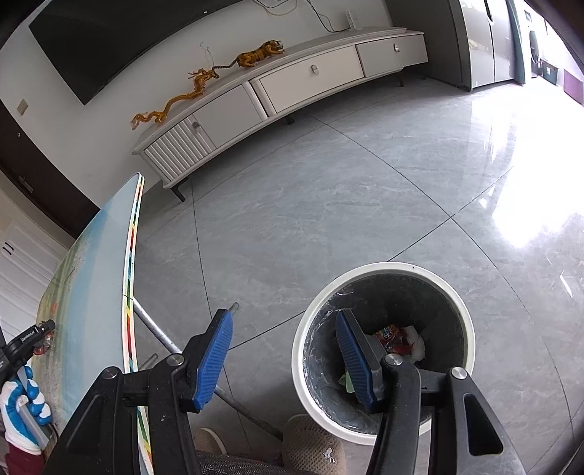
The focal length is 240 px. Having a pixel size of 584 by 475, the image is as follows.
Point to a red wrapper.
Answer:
(393, 335)

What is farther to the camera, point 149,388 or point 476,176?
point 476,176

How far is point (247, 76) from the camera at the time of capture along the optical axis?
87.5 cm

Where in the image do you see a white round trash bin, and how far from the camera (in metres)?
(437, 326), 0.302 metres

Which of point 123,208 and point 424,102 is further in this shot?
point 424,102

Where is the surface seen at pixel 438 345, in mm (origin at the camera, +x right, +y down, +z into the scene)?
(246, 172, 304)

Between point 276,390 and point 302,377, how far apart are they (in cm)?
30.7

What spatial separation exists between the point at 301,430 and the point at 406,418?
1.603 ft

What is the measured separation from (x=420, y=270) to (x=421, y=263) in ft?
1.031

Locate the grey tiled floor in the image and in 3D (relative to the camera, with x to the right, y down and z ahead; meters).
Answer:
(326,203), at (0.119, -0.116, 0.796)

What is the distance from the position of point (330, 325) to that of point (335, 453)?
0.299 meters

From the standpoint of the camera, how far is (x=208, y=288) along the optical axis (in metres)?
0.762

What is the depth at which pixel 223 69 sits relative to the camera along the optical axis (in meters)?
0.973

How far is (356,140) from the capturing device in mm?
955

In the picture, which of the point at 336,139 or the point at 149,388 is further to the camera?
the point at 336,139

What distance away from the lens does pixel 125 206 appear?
321mm

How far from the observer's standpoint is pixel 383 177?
2.554 ft

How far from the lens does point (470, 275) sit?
1.600ft

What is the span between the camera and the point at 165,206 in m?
1.245

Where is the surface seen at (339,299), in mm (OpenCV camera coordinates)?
(71, 91, 337)

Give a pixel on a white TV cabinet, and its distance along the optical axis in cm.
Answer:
(311, 72), 96.4 cm
